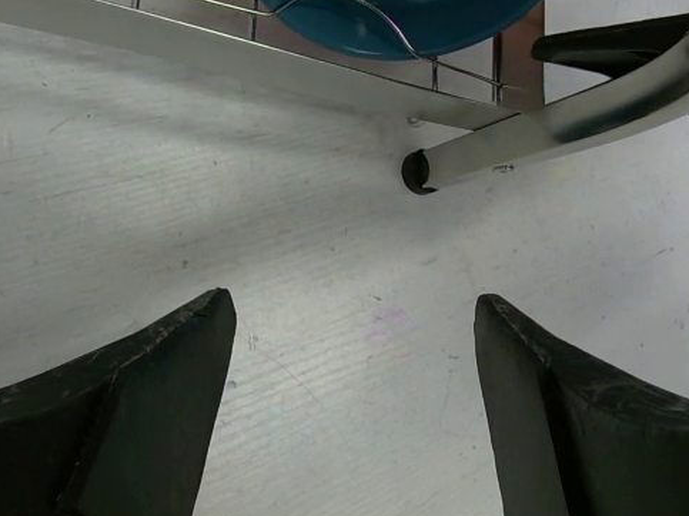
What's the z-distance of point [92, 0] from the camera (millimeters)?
158 millimeters.
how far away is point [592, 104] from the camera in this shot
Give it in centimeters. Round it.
Its depth is about 19 centimeters.
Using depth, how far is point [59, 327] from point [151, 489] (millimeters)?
They're about 137 millimeters apart.
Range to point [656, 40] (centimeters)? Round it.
Depth: 17 centimeters.
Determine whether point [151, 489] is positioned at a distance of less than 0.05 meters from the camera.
no
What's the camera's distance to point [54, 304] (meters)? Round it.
Close to 0.22 meters.
